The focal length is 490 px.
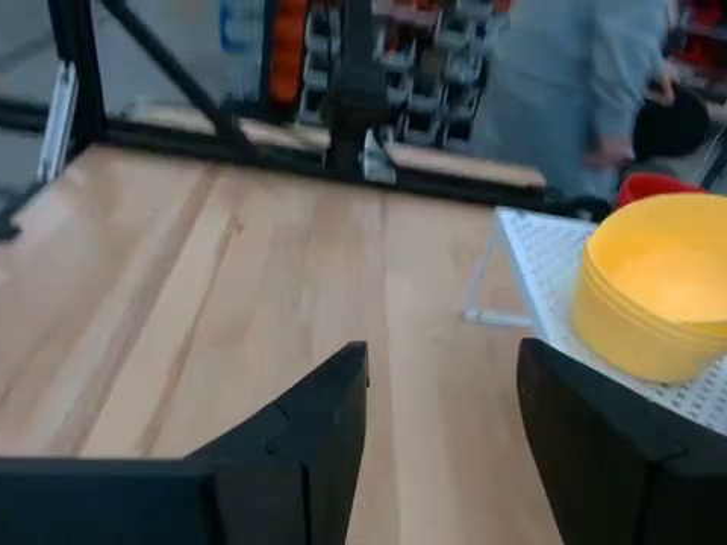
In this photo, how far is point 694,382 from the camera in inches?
12.91

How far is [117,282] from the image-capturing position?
0.51 metres

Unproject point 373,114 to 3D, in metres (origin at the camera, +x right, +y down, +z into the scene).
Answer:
(0.015, -0.223, 0.693)

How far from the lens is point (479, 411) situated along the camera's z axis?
1.473 feet

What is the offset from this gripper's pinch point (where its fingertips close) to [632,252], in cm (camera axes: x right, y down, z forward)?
(18.3, -3.4, 24.3)

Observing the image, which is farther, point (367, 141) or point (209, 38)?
point (209, 38)

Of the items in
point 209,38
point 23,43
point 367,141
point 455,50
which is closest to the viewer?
point 367,141

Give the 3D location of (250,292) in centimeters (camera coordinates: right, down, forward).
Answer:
(-11.9, 2.2, 52.8)

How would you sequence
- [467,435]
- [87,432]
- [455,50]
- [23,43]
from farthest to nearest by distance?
[23,43] → [455,50] → [467,435] → [87,432]

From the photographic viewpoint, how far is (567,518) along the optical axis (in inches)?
3.16

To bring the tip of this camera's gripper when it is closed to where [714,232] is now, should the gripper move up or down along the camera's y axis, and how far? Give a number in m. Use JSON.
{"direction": "up", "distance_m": 0.047}

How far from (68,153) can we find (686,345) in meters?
0.75

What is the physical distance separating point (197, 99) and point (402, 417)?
1.683 ft

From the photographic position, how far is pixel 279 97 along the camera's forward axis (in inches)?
111.32

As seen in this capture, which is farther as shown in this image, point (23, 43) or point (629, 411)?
point (23, 43)

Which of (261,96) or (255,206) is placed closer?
(255,206)

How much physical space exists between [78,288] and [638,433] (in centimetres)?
53.0

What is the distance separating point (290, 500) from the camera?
5.3cm

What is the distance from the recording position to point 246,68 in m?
2.91

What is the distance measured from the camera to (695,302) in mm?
326

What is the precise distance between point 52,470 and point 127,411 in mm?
404

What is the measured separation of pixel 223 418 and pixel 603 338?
29.5cm

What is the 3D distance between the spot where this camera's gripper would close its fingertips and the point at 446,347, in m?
0.41

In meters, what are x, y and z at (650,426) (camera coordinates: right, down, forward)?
(0.039, 0.021, 0.064)

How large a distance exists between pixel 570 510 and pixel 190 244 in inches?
21.85

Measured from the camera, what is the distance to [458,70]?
7.278 feet

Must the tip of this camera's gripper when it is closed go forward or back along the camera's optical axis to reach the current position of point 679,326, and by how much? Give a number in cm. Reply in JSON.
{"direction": "forward", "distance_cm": 16.7}
